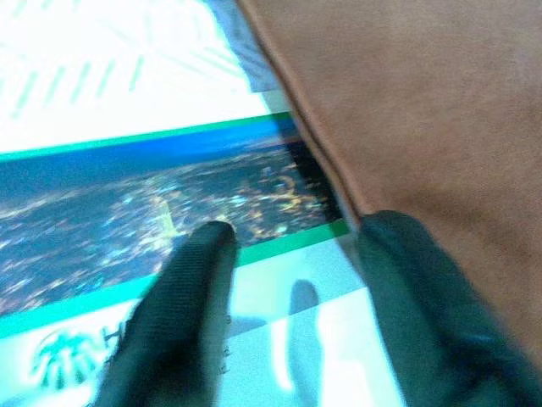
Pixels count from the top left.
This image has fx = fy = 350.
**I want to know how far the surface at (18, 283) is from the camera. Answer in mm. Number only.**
147

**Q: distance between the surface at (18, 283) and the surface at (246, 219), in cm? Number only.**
10.6

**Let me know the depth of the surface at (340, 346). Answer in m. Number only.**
0.173

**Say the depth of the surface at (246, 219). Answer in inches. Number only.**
7.3

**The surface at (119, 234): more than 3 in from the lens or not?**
yes

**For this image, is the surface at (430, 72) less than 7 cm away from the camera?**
no

